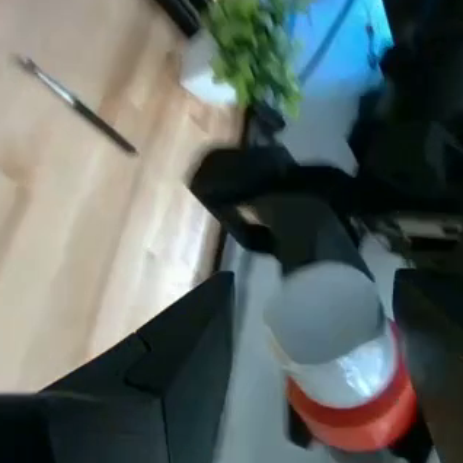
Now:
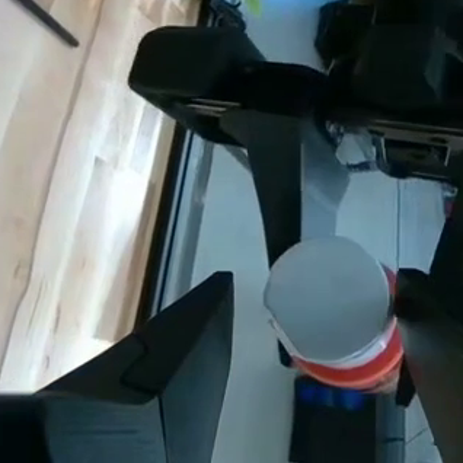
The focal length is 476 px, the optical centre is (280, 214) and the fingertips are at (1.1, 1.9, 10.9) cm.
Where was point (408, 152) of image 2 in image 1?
[430, 256]
